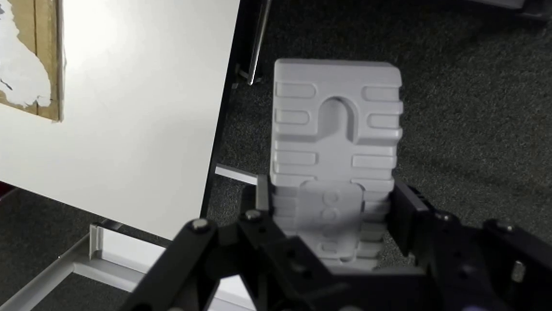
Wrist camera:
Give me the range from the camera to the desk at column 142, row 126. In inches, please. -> The desk at column 142, row 126 has a depth from the camera of 14.8 in.
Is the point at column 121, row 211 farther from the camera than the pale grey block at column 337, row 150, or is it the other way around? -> From the camera's viewpoint, the farther of the point at column 121, row 211 and the pale grey block at column 337, row 150 is the point at column 121, row 211.
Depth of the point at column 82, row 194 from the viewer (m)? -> The distance from the camera to the point at column 82, row 194 is 0.429 m.
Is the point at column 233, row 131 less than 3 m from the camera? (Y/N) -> Y.
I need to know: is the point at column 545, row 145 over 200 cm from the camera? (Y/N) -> N.
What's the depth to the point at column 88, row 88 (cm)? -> The z-distance from the camera to the point at column 88, row 88 is 37.0 cm.
